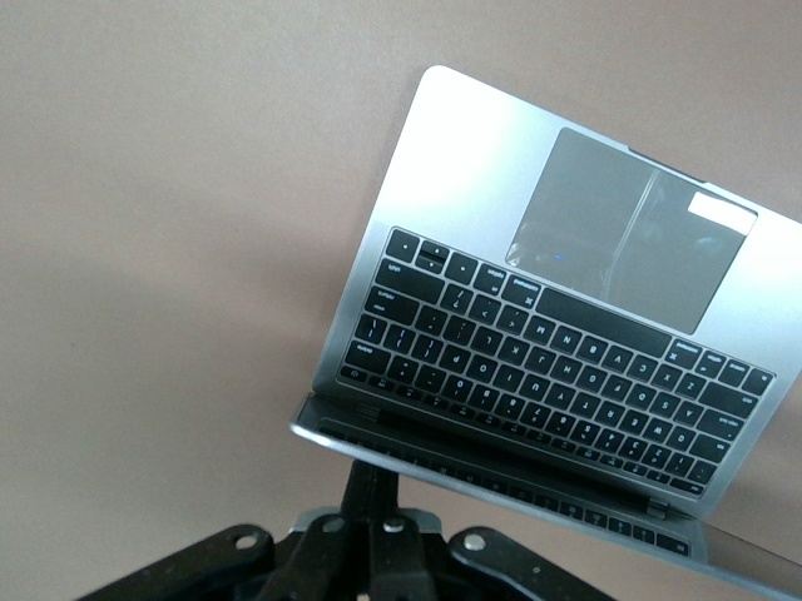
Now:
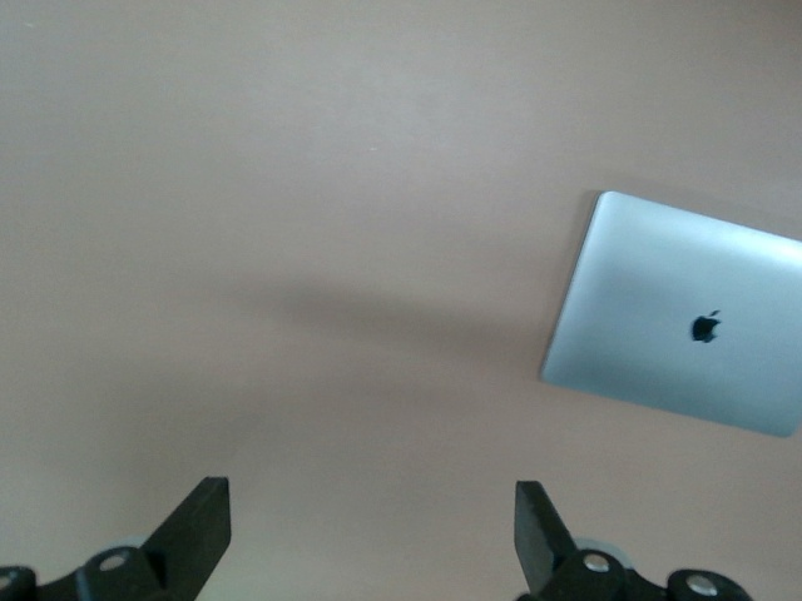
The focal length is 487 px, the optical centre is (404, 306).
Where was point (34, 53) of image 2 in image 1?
out of view
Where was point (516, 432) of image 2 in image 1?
[271, 469]
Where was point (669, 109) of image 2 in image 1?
out of view
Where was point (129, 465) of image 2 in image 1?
out of view
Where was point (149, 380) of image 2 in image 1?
out of view
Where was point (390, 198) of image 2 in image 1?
[36, 30]
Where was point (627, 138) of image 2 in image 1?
out of view
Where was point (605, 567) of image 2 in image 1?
on the gripper
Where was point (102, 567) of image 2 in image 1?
on the gripper
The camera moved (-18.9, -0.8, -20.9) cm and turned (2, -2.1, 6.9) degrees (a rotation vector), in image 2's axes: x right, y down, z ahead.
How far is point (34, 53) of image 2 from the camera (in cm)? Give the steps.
In image 1: out of view, so can't triangulate
Depth by eye: about 44.5 cm
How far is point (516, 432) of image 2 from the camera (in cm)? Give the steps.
In image 1: (271, 469)
Lens distortion: small
Without the rotation = (271, 469) rotated by (-2, 2.1, -6.9) degrees = (310, 500)
Shift in x = 310 - 516 = -206 px
Pixels from centre = 310 - 404 = -94 px
Depth = (focal length * move right - pixels from centre * move ahead) / shift = (487 * (-18.9) - (-94) * (-20.9)) / (-206) = (-9204.3 - 1964.6) / (-206) = -11168.9 / (-206) = 54.2 cm
